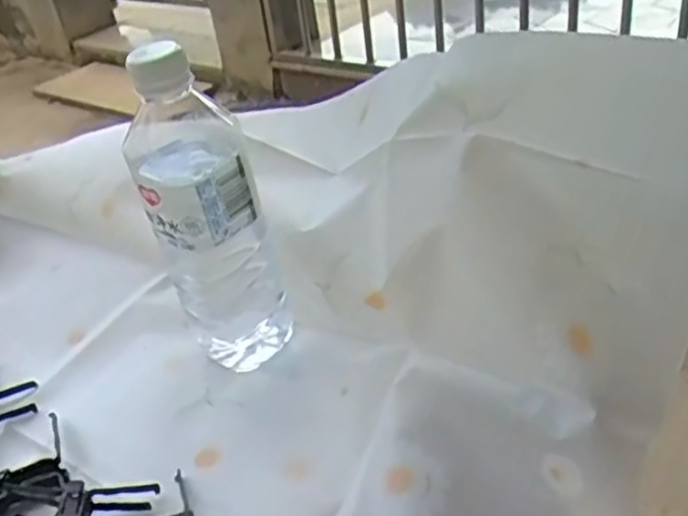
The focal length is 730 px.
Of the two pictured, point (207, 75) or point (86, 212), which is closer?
point (86, 212)

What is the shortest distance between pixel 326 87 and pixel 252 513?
76.19 inches

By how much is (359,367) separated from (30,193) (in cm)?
38.3

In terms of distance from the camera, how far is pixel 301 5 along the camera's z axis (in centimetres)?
249.4

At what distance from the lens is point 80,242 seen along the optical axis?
631mm

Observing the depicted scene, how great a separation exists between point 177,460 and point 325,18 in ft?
6.505

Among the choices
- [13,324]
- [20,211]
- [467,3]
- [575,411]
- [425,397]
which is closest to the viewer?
[575,411]

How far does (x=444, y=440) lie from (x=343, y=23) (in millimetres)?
1927

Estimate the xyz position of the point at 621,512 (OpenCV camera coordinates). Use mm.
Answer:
(127, 117, 334)

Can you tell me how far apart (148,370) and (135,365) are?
0.012 metres

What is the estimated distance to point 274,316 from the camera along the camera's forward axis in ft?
1.695

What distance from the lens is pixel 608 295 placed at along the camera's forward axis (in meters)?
0.359

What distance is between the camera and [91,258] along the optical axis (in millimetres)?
614

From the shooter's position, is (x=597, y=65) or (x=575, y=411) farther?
(x=597, y=65)

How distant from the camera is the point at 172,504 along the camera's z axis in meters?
0.402

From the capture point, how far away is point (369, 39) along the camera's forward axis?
206.1 centimetres

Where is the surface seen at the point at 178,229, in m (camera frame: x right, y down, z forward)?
(-0.095, -0.016, 0.417)

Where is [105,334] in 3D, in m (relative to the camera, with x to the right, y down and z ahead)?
(-0.173, 0.055, 0.527)

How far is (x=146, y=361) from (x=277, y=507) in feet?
0.522

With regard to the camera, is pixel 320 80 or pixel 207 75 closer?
pixel 320 80

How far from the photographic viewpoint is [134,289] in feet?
1.852

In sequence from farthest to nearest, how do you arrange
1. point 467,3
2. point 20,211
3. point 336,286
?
1. point 467,3
2. point 20,211
3. point 336,286

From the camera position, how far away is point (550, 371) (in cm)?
34.4
